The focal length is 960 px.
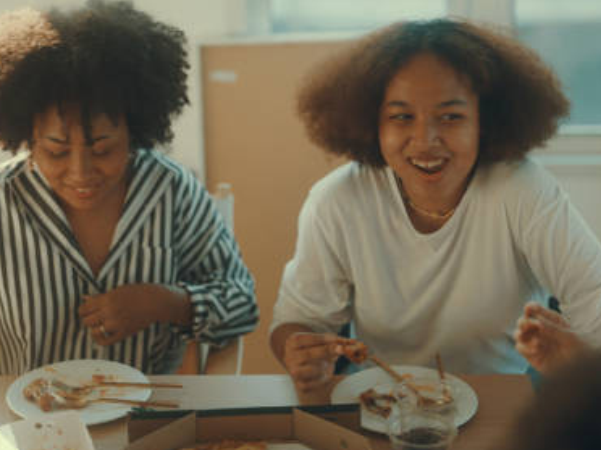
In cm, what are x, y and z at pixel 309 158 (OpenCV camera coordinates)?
(3, -19, 279)

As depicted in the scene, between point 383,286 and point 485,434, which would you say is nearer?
point 485,434

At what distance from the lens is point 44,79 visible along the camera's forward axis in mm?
1703

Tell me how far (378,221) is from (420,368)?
1.24 ft

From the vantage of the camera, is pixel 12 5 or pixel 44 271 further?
pixel 12 5

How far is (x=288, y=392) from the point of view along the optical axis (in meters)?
1.58

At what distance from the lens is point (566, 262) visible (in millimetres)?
1791

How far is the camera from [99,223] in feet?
6.06

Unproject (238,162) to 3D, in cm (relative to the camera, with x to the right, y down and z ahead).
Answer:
(-18, -18, 281)

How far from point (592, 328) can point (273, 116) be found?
1.31 metres

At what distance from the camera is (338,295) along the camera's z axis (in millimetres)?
1890

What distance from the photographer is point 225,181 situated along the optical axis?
9.31 feet

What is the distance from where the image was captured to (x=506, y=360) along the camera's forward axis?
6.19ft

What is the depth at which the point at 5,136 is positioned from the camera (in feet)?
5.91

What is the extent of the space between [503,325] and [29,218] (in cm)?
93

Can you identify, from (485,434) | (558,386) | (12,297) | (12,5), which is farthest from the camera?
(12,5)

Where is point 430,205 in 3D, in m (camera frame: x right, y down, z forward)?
(0.26, -0.04, 1.90)

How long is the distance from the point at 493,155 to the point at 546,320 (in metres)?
0.46

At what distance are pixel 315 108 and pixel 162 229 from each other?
421mm

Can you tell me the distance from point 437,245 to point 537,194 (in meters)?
0.21

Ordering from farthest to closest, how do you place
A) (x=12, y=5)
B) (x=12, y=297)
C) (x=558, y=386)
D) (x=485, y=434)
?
1. (x=12, y=5)
2. (x=12, y=297)
3. (x=485, y=434)
4. (x=558, y=386)

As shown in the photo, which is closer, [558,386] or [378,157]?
[558,386]

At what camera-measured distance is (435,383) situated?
1.53 metres
